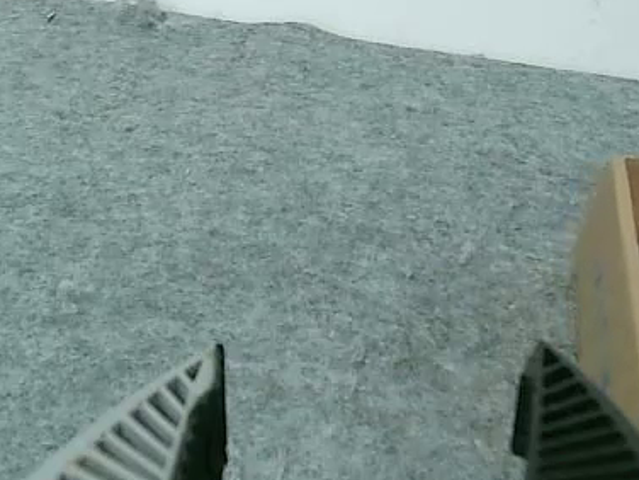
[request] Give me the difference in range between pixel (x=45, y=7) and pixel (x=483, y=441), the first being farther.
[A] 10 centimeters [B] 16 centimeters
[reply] B
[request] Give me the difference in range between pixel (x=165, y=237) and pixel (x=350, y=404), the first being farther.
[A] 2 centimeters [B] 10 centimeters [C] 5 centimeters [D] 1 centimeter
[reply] C
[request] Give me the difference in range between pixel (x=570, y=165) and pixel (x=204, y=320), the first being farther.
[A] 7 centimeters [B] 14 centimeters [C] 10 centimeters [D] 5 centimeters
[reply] C
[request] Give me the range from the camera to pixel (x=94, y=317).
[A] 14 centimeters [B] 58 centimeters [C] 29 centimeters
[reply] C
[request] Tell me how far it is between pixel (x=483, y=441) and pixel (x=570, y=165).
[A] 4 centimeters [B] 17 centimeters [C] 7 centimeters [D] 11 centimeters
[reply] B
